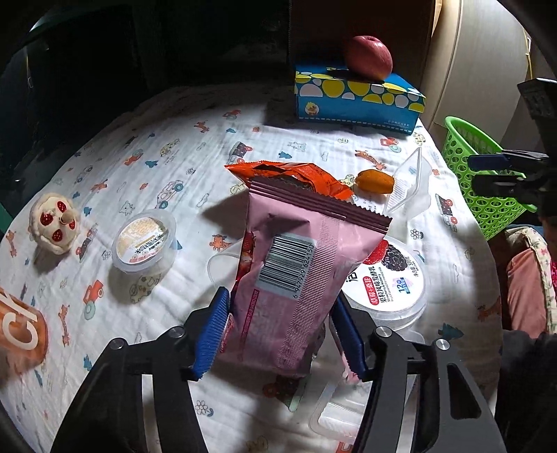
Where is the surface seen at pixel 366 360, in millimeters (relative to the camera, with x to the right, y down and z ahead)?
(31, 44, 63)

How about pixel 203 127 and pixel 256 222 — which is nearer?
pixel 256 222

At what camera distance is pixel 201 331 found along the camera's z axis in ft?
0.247

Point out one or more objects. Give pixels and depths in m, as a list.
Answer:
- cloth [174,157]: 0.280 m

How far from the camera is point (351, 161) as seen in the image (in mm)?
259

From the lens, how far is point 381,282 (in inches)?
5.21

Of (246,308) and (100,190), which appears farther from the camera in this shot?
(100,190)

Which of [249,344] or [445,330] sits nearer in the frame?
[249,344]

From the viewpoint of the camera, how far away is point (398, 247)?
16.0 cm

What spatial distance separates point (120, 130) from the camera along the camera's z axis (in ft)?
1.191

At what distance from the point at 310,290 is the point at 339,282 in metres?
0.014

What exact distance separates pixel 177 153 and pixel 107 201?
13.0cm

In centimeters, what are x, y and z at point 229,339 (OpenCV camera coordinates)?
(-2.6, 5.5, 10.5)

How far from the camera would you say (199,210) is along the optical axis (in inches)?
8.59

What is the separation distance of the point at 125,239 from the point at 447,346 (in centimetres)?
23.2

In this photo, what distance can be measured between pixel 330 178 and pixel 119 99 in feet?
2.062

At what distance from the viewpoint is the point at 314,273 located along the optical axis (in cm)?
9.7

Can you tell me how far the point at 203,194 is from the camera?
0.232m
